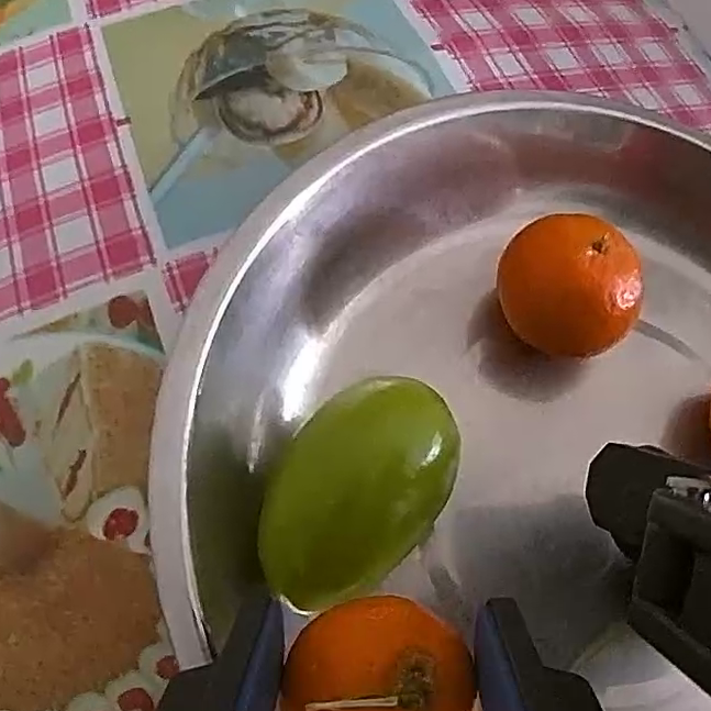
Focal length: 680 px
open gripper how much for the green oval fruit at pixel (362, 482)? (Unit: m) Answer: 0.035
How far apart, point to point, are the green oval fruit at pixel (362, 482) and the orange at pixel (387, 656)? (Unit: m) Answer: 0.042
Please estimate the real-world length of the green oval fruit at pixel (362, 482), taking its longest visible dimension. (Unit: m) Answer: 0.054
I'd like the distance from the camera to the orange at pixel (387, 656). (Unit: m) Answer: 0.107
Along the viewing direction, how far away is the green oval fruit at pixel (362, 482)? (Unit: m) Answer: 0.139
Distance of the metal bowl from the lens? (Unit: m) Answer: 0.179
